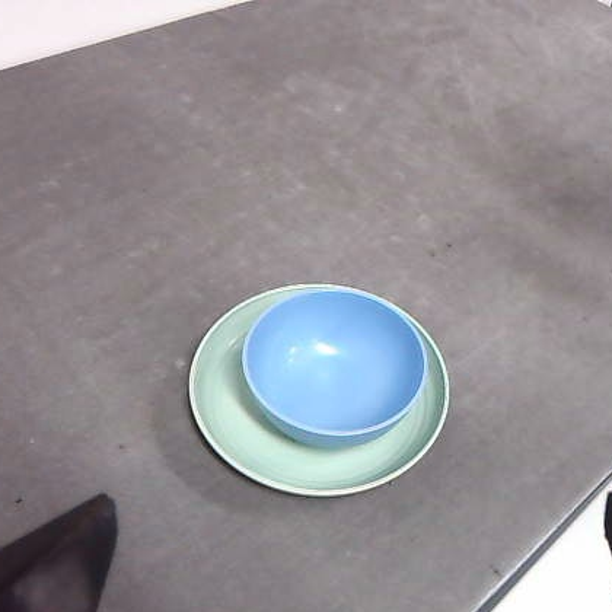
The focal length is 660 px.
[request] how much to nudge the hand left or right for the green plate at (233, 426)
Report lengths in cm. Roughly is fine.
[reply] left 10
[request] How far ahead along the tool axis is the blue bowl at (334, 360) from the TCP? Report lengths in cm. Roughly is fine.
[reply] 40
[request] From this vantage point, how far off is the green plate? Report lengths in cm. Roughly is fine.
[reply] 50
